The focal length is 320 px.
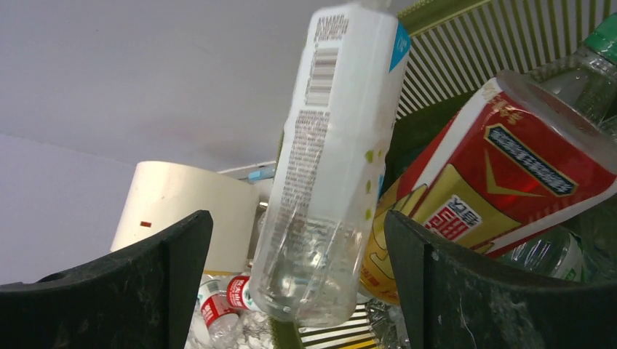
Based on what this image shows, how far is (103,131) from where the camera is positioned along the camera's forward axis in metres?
0.615

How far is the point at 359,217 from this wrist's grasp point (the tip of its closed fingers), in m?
0.038

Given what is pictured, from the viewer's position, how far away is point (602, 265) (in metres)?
0.236

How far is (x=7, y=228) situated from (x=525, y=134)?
0.932 m

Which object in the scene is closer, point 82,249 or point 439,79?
point 439,79

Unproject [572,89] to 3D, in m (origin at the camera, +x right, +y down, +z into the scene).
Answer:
(0.156, -0.053, 0.186)

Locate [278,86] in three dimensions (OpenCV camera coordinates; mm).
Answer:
(-40, -113, 391)

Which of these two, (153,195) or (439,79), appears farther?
(153,195)

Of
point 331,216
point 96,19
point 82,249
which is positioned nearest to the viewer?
point 331,216

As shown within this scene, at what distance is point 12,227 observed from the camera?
0.680 metres

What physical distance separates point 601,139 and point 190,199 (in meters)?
0.507

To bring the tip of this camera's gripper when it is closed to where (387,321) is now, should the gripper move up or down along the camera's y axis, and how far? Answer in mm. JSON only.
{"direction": "down", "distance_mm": 95}

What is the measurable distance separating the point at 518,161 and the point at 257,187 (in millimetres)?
625

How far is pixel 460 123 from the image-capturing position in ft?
0.475

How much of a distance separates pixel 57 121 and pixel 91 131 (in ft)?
0.181

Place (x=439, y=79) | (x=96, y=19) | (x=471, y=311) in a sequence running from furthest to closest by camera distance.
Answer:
(x=96, y=19) → (x=439, y=79) → (x=471, y=311)

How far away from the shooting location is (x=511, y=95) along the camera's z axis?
0.127 m

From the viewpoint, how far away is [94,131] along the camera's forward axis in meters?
0.627

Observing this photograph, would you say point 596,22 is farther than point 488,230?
Yes

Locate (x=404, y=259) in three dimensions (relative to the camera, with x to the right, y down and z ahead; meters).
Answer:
(0.035, 0.031, 0.118)

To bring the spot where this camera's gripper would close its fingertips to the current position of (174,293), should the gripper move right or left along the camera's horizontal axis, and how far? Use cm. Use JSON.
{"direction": "left", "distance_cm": 4.0}

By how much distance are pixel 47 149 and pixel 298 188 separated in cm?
84.4

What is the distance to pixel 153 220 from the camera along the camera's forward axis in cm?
50.4

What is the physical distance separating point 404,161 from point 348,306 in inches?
7.38

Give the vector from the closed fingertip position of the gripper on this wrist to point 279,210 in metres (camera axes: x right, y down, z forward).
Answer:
(-0.010, 0.000, 0.023)

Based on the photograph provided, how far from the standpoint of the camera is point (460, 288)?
0.075 metres

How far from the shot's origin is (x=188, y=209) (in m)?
0.515
